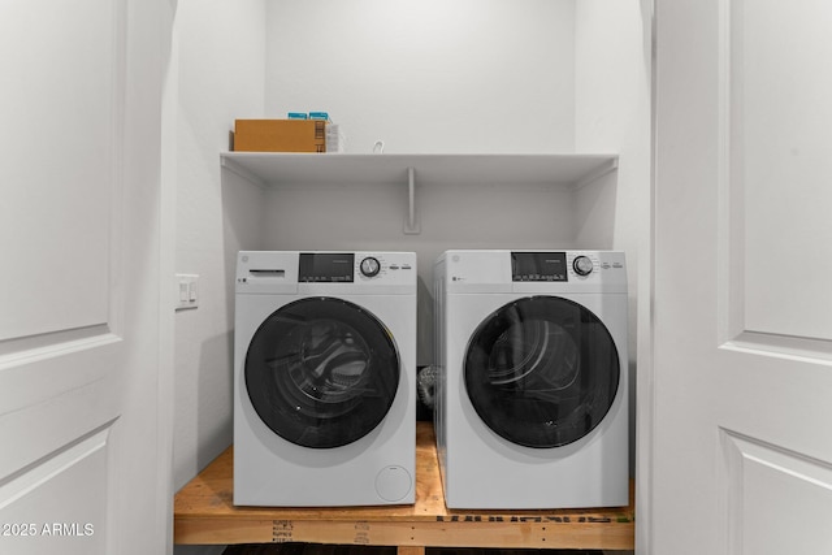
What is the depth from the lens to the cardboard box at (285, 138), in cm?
175.7
